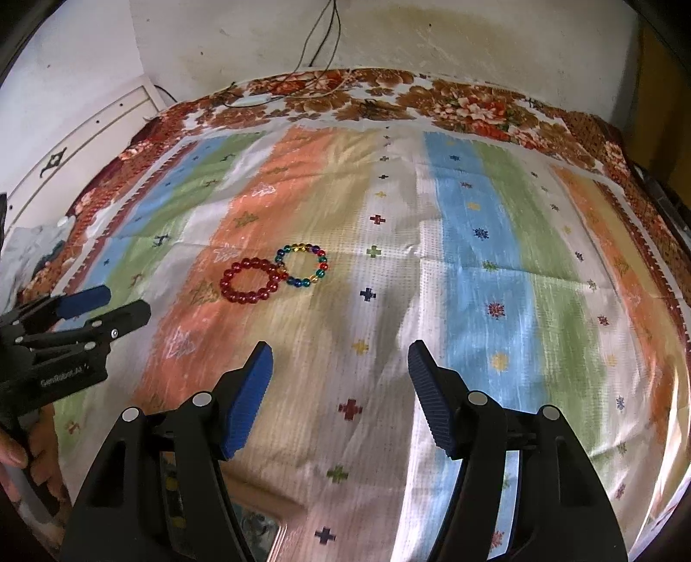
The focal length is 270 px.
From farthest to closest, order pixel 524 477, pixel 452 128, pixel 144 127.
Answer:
pixel 144 127 > pixel 452 128 > pixel 524 477

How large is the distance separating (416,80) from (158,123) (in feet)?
3.21

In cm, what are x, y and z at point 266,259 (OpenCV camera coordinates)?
(-9.5, -2.9, 31.3)

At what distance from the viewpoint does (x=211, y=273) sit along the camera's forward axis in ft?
1.01

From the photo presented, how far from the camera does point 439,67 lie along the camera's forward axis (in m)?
0.65

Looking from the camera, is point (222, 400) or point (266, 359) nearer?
point (222, 400)

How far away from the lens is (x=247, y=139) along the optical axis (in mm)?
553

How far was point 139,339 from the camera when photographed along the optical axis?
247 millimetres

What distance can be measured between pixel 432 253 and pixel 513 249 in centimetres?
12.3

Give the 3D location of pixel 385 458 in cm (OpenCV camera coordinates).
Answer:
(3.2, 13.9, 17.7)

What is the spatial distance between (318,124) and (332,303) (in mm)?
510

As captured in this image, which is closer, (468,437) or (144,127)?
(468,437)

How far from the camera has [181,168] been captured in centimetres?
51.4

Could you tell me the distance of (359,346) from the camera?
0.24 m

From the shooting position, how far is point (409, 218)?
33.7 cm

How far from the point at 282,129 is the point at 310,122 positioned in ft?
0.25

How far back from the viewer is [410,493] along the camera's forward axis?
0.15 m

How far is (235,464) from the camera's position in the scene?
6.95 inches

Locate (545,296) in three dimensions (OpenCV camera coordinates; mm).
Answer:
(248, 16, 259)

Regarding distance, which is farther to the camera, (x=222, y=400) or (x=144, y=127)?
(x=144, y=127)

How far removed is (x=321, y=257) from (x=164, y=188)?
444 mm

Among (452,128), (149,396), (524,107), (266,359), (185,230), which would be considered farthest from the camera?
(524,107)

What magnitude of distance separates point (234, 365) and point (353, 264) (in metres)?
0.17
